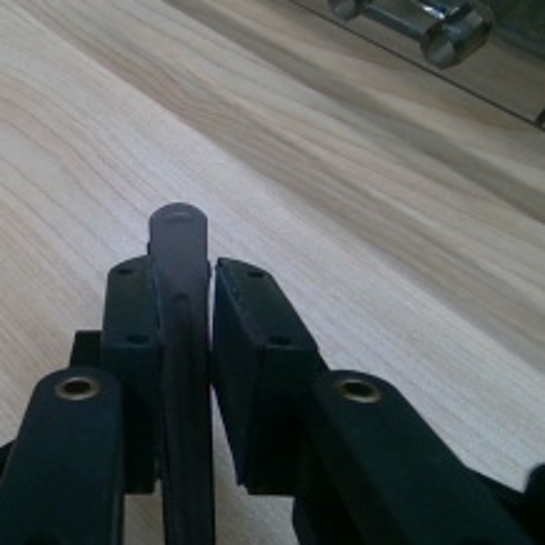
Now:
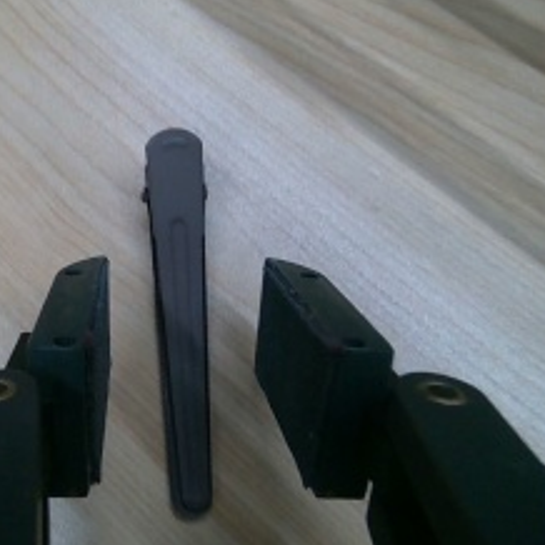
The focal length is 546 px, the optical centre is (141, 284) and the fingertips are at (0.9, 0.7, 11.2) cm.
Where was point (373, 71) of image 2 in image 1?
[399, 219]
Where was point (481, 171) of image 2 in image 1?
[508, 309]
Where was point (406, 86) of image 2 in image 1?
[430, 232]
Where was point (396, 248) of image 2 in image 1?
[438, 378]
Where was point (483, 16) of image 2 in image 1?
[490, 178]
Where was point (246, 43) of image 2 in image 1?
[284, 190]
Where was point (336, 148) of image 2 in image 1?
[371, 283]
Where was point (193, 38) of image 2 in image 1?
[237, 184]
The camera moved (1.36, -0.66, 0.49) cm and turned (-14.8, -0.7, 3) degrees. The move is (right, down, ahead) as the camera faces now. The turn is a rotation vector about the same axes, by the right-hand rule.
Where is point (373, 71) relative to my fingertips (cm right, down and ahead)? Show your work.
In image 1: (399, 219)
Lens distortion: small
With the camera's turn undone = (399, 219) rotated by (14.8, 0.7, -3) degrees = (418, 52)
Disparity in x = 418 - 373 = 45 px
Pixels from centre = 418 - 141 = 277 px
Depth = (focal length · move right - pixels from centre · move ahead) / disparity = (546 · 1.36 - 277 · 0.49) / 45 = (742.56 - 135.73) / 45 = 606.83 / 45 = 13.5 cm
Right of the camera = (x - centre x) · depth / focal length = (373 - 141) · 13.5 / 546 = 5.7 cm
Down from the camera = (y - centre y) · depth / focal length = (71 - 284) · 13.5 / 546 = -5.3 cm
From the fingertips = (right, down, depth) - fingertips = (5.7, -5.3, 13.5) - (0.9, 0.7, 11.2) = (4.8, -6.0, 2.3) cm
Between the fingers? no
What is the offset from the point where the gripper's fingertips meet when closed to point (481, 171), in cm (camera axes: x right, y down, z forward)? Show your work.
In image 1: (508, 309)
Lens distortion: small
With the camera's turn undone = (508, 309) rotated by (14.8, 0.7, -3) degrees = (525, 145)
Disparity in x = 525 - 481 = 44 px
Pixels from centre = 525 - 141 = 384 px
Depth = (focal length · move right - pixels from centre · move ahead) / disparity = (546 · 1.36 - 384 · 0.49) / 44 = (742.56 - 188.16) / 44 = 554.4 / 44 = 12.6 cm
Right of the camera = (x - centre x) · depth / focal length = (481 - 141) · 12.6 / 546 = 7.8 cm
Down from the camera = (y - centre y) · depth / focal length = (171 - 284) · 12.6 / 546 = -2.6 cm
From the fingertips = (right, down, depth) - fingertips = (7.8, -2.6, 12.6) - (0.9, 0.7, 11.2) = (6.9, -3.3, 1.4) cm
Between the fingers? no
